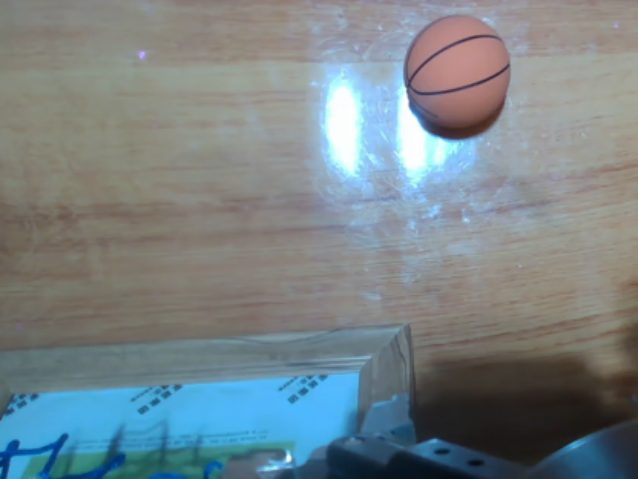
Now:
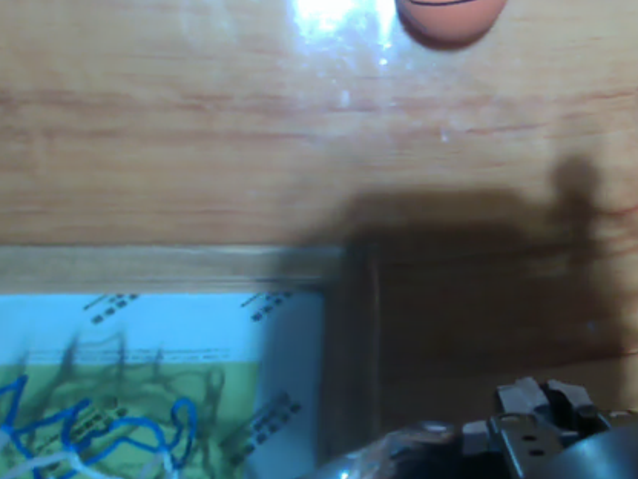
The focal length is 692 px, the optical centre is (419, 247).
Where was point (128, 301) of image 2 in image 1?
[172, 391]
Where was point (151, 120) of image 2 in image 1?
[194, 223]
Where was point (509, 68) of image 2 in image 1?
[520, 150]
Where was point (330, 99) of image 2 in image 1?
[355, 191]
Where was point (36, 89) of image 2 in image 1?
[94, 204]
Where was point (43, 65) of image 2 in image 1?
[101, 182]
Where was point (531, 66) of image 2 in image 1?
[540, 147]
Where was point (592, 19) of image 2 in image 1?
[594, 99]
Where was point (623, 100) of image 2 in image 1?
[633, 171]
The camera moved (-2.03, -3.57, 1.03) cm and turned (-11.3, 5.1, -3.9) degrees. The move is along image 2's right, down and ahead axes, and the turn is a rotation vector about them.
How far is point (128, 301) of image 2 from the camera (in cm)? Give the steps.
Same point in image 1: (172, 391)
Lens distortion: small
Without the rotation = (172, 391) rotated by (11.3, -5.1, 3.9) degrees = (101, 236)
Parallax in y = 236 − 301 = -65 px
Pixels from centre = 236 − 247 = -11 px
Depth = (focal length × move down − pixels from centre × move ahead) / parallax = (692 × (-3.57) − (-11) × 1.03) / (-65) = (-2470.44 − (-11.33)) / (-65) = -2459.11 / (-65) = 37.8 cm
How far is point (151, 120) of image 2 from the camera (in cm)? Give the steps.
Same point in image 1: (194, 223)
Lens distortion: small
Without the rotation = (194, 223) rotated by (11.3, -5.1, 3.9) degrees = (123, 62)
Parallax in y = 62 − 120 = -58 px
Pixels from centre = 62 − 247 = -185 px
Depth = (focal length × move down − pixels from centre × move ahead) / parallax = (692 × (-3.57) − (-185) × 1.03) / (-58) = (-2470.44 − (-190.55)) / (-58) = -2279.89 / (-58) = 39.3 cm
